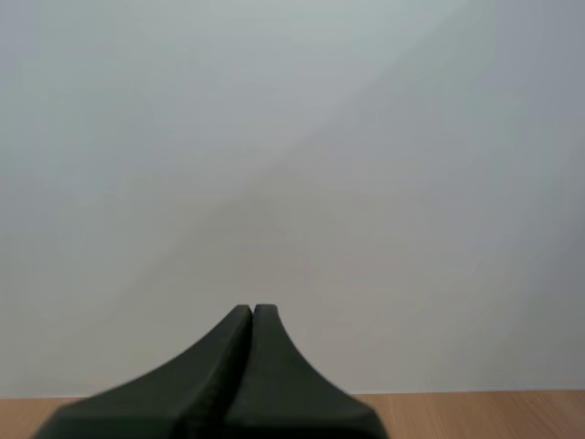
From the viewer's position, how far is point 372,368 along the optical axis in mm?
441

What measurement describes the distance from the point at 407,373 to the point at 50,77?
19.95 inches

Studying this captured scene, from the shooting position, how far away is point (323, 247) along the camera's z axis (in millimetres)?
386

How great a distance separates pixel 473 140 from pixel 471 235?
10.1cm

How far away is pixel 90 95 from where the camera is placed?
1.098ft

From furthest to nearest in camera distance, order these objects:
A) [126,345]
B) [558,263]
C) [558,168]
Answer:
[126,345]
[558,263]
[558,168]

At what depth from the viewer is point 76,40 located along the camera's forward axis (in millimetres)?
318

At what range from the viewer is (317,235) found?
1.253 ft

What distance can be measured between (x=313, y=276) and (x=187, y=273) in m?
0.141

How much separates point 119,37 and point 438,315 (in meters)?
0.438

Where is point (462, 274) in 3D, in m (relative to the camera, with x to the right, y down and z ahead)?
(0.187, 0.058, 0.394)

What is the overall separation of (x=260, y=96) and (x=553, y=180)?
30.7 centimetres

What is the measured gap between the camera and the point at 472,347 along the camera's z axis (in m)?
0.428

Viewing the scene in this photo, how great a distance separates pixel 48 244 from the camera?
39.1 cm

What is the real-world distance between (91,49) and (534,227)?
47.3cm

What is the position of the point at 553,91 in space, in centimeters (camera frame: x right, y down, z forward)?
(24.4, -12.5, 33.1)

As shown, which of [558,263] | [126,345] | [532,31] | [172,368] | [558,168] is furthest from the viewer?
[126,345]

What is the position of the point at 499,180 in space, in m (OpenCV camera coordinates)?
(0.209, -0.043, 0.359)

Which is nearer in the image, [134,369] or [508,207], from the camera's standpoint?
[508,207]

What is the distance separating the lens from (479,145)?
13.69 inches

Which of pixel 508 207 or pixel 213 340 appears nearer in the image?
pixel 213 340

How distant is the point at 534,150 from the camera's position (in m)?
0.348

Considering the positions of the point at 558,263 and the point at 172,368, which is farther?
the point at 558,263
